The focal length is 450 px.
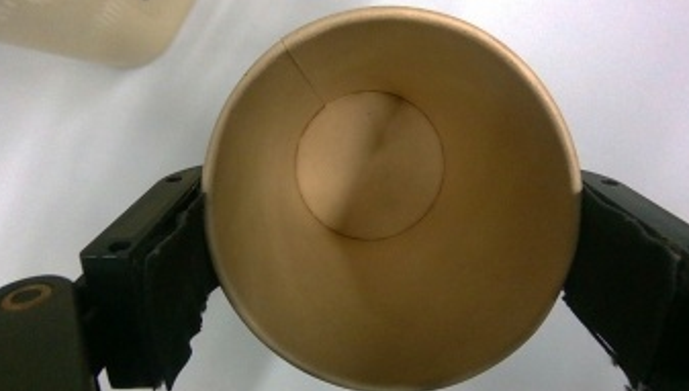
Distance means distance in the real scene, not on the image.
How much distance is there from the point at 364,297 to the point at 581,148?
5.52 inches

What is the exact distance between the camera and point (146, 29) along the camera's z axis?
0.17 metres

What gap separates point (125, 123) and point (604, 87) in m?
0.22

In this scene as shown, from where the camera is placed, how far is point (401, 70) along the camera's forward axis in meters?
0.11

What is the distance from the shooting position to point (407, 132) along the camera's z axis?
0.16 meters

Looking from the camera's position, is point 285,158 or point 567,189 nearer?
point 567,189

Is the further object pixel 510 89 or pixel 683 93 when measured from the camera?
pixel 683 93

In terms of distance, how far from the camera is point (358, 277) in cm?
13.8

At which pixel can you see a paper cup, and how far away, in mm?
(389, 199), 163 mm

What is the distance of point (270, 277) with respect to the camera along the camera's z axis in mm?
102

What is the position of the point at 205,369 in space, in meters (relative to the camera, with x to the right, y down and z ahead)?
(-0.067, 0.084, 0.217)

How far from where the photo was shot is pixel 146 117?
0.656ft

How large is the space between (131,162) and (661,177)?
0.25 meters

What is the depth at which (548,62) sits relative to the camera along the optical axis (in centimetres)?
19.9

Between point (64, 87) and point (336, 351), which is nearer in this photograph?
point (336, 351)

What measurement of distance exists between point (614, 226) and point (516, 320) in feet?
0.09

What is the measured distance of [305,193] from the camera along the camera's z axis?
163 millimetres

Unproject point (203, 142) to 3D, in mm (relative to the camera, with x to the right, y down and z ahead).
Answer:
(-64, -24, 202)
